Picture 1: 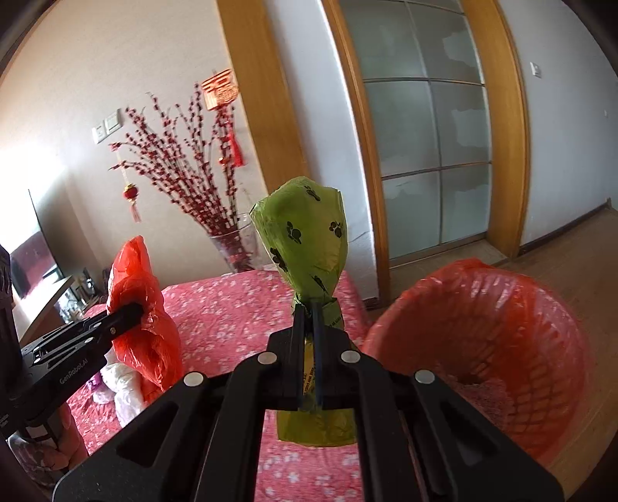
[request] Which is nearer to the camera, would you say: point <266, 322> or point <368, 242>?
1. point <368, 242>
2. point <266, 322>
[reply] 2.
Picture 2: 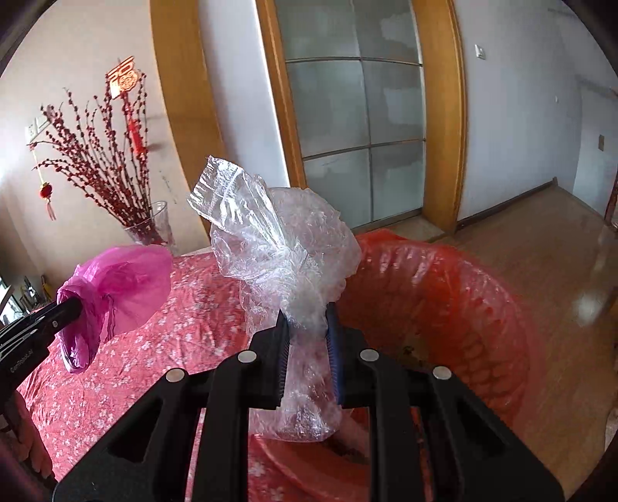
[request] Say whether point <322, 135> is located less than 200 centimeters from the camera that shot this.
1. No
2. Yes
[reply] 2.
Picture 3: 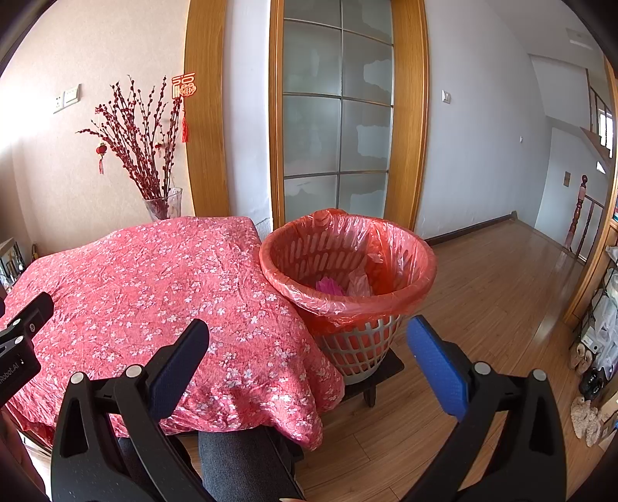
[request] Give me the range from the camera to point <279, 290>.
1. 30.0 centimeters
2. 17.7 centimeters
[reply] 1.
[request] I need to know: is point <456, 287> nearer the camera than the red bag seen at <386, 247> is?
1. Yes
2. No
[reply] 2.
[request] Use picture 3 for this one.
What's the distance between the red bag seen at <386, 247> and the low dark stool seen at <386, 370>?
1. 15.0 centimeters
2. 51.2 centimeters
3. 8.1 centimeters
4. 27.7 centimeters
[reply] 4.
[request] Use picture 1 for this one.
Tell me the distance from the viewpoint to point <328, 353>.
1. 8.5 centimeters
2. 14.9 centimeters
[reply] 1.
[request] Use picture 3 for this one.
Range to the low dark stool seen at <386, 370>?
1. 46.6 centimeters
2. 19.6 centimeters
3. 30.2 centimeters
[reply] 1.
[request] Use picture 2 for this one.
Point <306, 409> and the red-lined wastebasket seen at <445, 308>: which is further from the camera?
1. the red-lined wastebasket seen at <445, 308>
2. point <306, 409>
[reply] 1.
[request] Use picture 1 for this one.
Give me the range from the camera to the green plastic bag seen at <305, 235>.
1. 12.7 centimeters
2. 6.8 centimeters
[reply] 1.
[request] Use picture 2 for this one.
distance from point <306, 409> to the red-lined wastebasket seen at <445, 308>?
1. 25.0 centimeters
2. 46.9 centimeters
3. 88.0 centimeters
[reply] 1.
